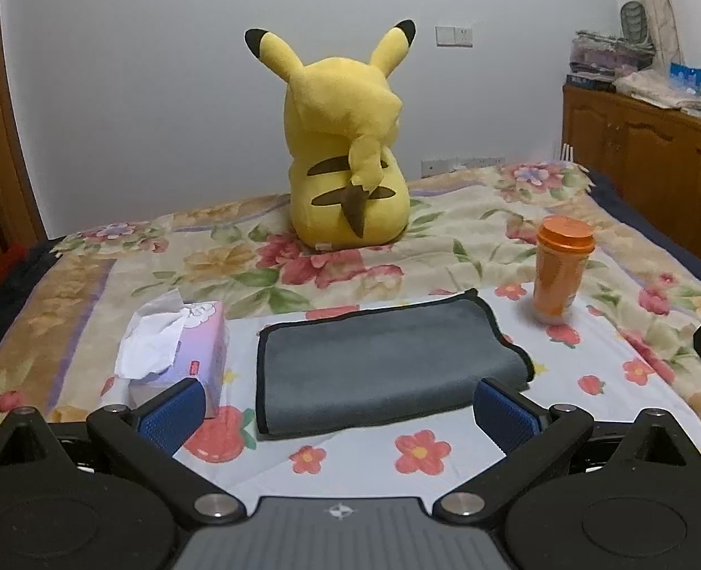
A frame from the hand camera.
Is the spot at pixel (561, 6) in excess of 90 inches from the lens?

no

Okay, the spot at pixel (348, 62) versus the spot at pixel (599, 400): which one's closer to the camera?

the spot at pixel (599, 400)

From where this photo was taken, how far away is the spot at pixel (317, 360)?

18.9 inches

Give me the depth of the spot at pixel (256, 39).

29.5 inches

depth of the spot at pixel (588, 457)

3.3 inches

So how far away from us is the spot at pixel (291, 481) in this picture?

13.8 inches

